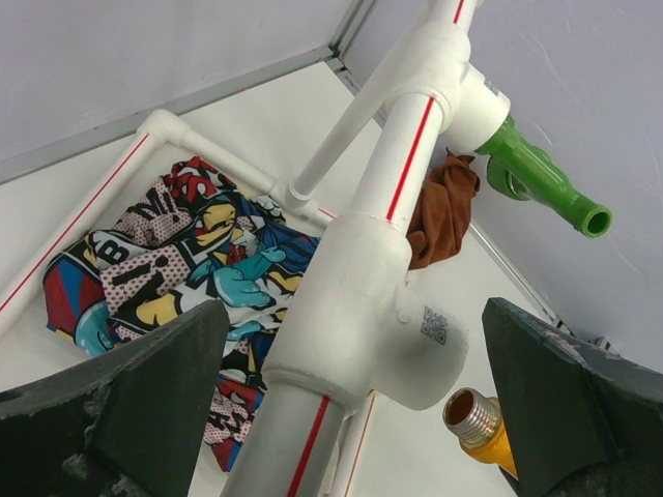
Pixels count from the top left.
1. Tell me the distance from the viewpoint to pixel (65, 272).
0.429 m
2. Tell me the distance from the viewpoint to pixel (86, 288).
0.434 m
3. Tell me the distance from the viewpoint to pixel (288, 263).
0.525 m
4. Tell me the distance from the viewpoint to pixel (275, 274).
0.508 m
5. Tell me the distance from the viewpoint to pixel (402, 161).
0.179 m
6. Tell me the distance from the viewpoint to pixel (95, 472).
0.077 m
